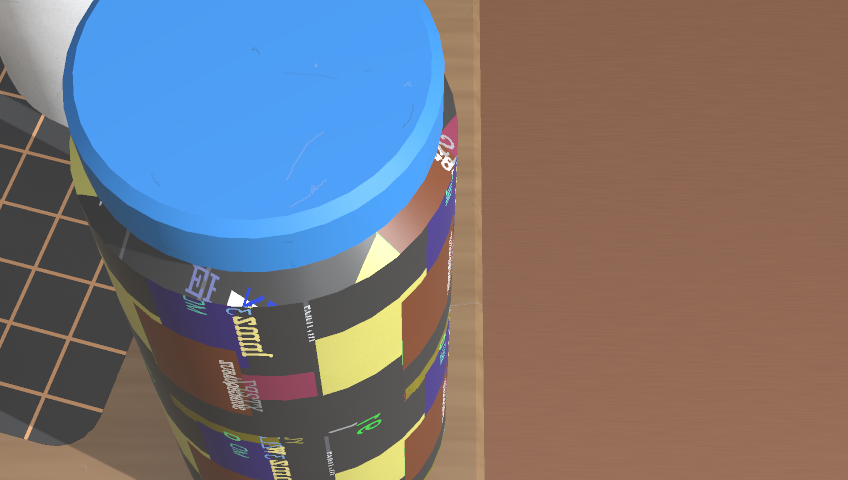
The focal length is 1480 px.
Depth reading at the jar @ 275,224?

0.218m

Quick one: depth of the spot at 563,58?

1.333m

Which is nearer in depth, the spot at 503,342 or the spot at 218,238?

The spot at 218,238

